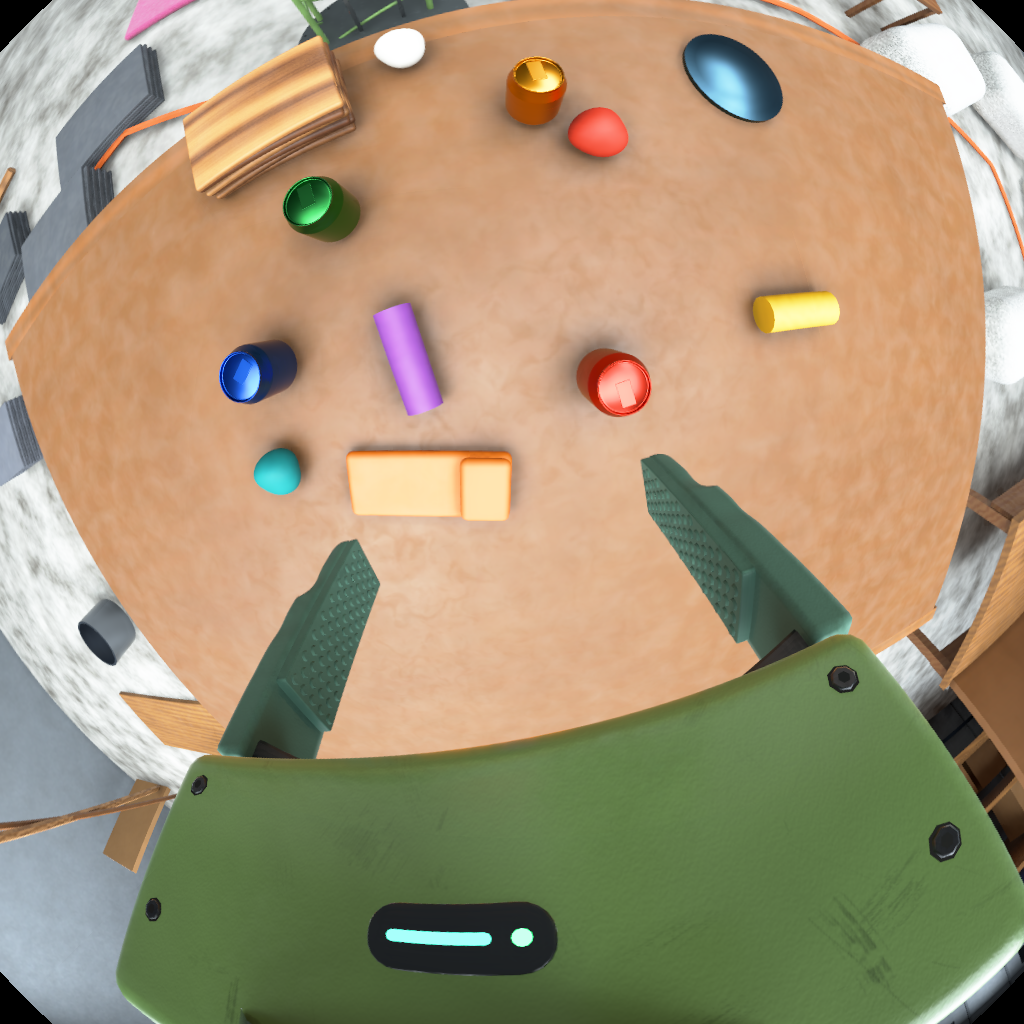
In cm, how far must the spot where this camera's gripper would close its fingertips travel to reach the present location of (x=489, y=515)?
31.5

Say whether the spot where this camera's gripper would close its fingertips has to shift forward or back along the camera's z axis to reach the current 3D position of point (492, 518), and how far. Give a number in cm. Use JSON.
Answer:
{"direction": "forward", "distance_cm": 31.7}

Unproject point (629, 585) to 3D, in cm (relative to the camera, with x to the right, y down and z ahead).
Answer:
(16.3, 10.2, 55.3)

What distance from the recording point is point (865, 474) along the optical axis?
19.34 inches

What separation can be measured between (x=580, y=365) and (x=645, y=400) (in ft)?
0.273

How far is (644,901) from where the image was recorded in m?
0.024

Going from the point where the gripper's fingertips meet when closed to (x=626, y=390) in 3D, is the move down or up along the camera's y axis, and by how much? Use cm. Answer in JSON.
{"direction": "up", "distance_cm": 11.4}

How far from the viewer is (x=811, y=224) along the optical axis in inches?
13.15

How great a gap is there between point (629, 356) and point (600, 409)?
57mm

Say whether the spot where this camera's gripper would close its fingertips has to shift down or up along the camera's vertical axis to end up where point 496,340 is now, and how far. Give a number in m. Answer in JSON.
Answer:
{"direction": "up", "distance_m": 0.184}

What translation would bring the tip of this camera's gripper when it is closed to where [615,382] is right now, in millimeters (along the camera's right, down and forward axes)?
(96, -121, 204)

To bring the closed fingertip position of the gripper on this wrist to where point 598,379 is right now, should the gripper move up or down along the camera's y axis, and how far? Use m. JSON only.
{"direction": "up", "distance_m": 0.122}

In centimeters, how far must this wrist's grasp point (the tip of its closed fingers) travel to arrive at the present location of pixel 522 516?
35.3

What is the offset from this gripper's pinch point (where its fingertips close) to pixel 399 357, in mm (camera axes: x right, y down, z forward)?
(-105, -155, 227)

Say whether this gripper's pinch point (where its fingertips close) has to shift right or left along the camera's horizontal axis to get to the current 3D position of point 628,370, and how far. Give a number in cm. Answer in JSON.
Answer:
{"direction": "right", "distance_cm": 10.8}

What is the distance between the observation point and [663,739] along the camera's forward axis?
0.128 feet

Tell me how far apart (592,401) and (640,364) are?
5.7cm

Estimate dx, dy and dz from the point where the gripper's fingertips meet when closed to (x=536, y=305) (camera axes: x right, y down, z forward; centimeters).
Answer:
(2.9, -21.8, 24.5)

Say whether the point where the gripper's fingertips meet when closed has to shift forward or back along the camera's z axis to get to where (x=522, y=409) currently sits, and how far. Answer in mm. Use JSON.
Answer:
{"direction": "forward", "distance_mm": 295}

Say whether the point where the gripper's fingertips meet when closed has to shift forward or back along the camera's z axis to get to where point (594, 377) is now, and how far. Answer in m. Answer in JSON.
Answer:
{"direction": "forward", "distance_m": 0.207}
